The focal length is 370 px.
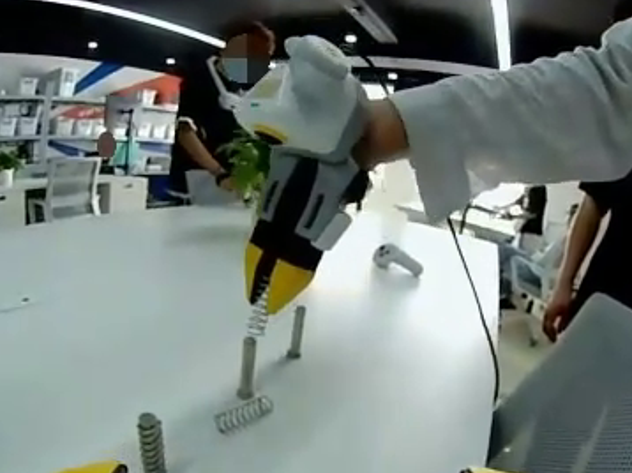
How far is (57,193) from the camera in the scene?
2.42m

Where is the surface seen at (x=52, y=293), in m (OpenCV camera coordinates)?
(-0.397, 0.070, 0.457)

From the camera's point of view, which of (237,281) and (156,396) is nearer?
(156,396)

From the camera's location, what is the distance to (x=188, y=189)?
60.76 inches

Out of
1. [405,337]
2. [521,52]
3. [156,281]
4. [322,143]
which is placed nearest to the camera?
[322,143]

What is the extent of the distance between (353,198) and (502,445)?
0.27 metres

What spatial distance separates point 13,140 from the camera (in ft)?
11.43

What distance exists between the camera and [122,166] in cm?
391.1

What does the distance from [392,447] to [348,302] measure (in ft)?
1.13

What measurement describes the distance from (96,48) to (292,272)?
5549 mm

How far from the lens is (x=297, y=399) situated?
32.2 centimetres

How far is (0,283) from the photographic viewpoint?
1.515 feet

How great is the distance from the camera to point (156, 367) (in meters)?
0.33

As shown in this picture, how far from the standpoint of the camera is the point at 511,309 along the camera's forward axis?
348.3 centimetres

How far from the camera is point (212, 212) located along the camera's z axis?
1.39m

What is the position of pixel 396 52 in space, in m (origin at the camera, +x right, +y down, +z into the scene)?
(1.062, -2.496, 4.488)

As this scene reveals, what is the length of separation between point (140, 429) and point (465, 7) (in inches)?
175.40

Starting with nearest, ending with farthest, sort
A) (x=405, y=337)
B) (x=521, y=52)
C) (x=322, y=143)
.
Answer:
(x=322, y=143), (x=405, y=337), (x=521, y=52)

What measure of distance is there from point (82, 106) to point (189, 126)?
4.05m

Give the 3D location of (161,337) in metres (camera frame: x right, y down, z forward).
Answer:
(-0.180, 0.114, 0.396)

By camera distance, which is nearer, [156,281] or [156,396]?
[156,396]

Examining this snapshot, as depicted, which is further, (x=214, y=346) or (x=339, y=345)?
(x=339, y=345)

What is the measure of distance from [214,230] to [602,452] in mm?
1034
